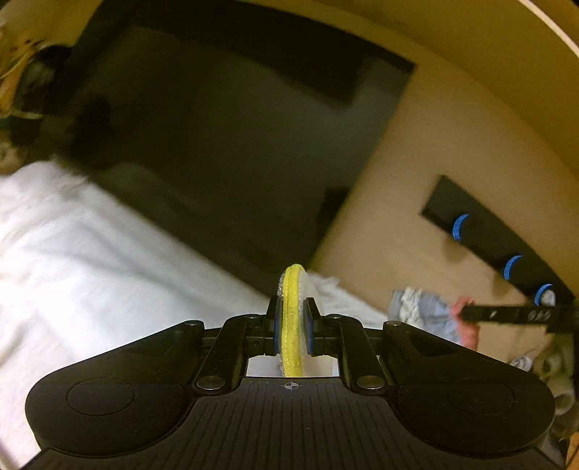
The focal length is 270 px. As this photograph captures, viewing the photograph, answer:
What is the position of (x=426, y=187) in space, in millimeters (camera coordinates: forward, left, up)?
(428, -234, 92)

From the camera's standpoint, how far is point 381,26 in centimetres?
38.6

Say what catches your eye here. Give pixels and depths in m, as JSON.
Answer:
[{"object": "white fluffy blanket", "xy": [83, 260], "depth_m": 0.289}, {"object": "dark panel", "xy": [224, 145], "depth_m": 0.367}]

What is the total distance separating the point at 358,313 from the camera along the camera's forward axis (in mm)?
462

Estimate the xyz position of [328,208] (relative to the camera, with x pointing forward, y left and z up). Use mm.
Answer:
(362, -48, 43)

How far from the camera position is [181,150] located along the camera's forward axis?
379 millimetres

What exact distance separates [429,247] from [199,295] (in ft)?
1.330

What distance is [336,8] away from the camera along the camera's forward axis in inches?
15.57

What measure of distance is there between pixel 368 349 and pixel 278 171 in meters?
0.318

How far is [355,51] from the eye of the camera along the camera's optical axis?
320 mm

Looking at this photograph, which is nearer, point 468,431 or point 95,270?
point 468,431

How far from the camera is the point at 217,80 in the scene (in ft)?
1.151

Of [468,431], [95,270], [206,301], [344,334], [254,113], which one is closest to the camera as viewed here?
[468,431]

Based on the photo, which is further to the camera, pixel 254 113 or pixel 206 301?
pixel 206 301

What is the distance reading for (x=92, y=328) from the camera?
0.820 ft

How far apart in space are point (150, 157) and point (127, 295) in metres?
0.226

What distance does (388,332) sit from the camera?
0.289 ft

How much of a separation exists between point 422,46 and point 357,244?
41.2cm
